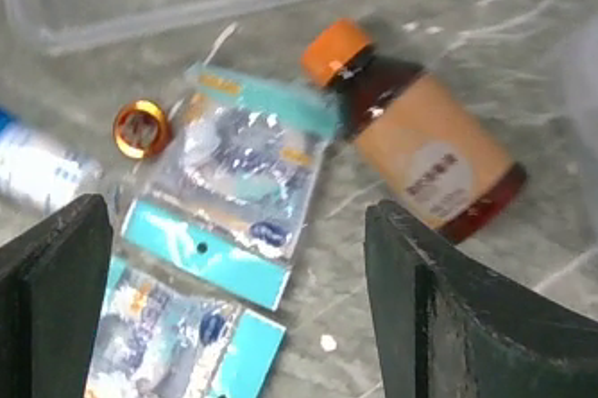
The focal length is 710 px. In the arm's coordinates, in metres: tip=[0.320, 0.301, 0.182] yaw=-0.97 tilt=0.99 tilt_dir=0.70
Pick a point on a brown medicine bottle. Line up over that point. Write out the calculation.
Brown medicine bottle: at (452, 174)
Going straight down, the gripper lands at: (311, 198)
Gap right in the picture ≈ 0.055 m
Gap up in the picture ≈ 0.010 m
Picture right, in the arm's axes = (cos(yaw), sin(yaw)) = (cos(-0.97), sin(-0.97)) = (0.565, -0.825)
Picture up, in the arm's axes = (-sin(yaw), cos(yaw)) = (0.825, 0.565)
Move = gap right · picture right + gap up · picture up = 0.055 · (0.565, -0.825) + 0.010 · (0.825, 0.565) = (0.039, -0.040) m
New position = tip + move = (0.320, 0.301) + (0.039, -0.040) = (0.359, 0.261) m
Distance to move = √(0.039² + (-0.040)²) = 0.056 m
Lined up before the move (within 0.02 m)? 0.056 ≥ 0.02, so no
